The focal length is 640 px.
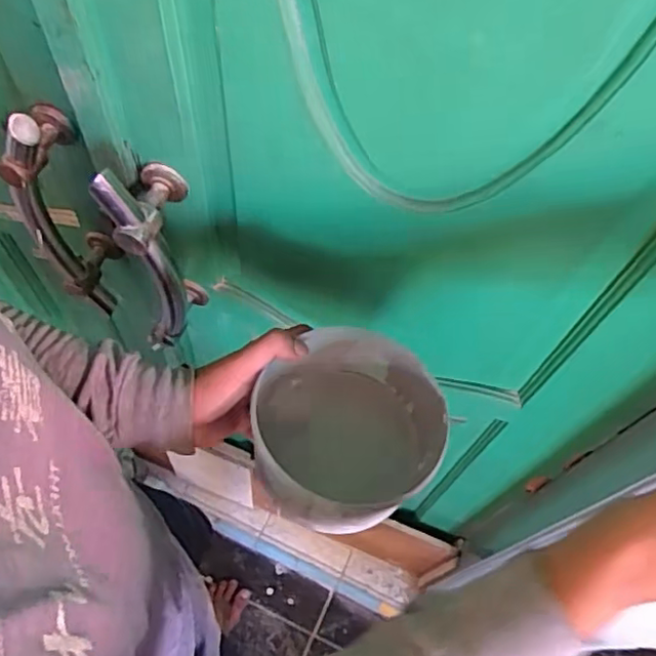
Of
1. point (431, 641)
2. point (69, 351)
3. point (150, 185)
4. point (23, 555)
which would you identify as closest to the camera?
point (23, 555)

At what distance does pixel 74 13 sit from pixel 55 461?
11.41 inches

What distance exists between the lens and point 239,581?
133.9cm

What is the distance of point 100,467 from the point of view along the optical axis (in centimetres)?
40.8

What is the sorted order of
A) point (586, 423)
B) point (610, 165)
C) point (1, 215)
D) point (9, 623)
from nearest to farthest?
point (9, 623), point (610, 165), point (586, 423), point (1, 215)

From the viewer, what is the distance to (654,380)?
533mm

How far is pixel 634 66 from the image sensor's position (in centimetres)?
33.2

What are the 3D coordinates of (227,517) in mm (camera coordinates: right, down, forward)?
(-220, 412, 1388)

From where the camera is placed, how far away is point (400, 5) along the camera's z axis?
0.344 m

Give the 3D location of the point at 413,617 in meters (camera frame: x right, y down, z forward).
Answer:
(0.045, 0.151, 0.333)

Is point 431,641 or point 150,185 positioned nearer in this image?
point 431,641

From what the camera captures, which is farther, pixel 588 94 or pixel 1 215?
pixel 1 215

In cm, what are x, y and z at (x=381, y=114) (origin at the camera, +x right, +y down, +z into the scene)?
(3.5, -13.9, 41.5)

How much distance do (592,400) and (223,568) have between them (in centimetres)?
98.6

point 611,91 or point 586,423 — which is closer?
point 611,91

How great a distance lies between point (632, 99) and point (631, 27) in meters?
0.043

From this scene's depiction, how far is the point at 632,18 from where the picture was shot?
313mm

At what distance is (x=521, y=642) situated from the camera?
294 millimetres

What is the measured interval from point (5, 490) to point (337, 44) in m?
0.303

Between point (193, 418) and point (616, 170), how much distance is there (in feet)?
1.077

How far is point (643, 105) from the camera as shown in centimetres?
34.8

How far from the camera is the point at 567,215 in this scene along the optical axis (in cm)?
43.3

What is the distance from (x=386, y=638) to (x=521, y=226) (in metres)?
0.286
